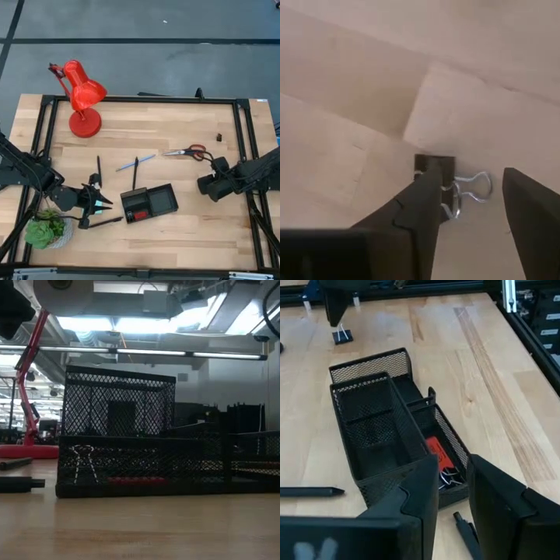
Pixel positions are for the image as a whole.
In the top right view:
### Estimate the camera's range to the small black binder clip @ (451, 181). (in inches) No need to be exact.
5 inches

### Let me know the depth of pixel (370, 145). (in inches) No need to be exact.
6 inches

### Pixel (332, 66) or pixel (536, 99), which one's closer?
pixel (536, 99)

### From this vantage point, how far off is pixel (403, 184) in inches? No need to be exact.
6 inches

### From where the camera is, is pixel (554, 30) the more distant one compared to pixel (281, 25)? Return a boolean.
false

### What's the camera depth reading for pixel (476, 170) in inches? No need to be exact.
5 inches

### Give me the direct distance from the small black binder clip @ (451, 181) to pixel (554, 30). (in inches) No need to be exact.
4 inches

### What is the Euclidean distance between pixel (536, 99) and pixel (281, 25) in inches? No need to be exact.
6 inches

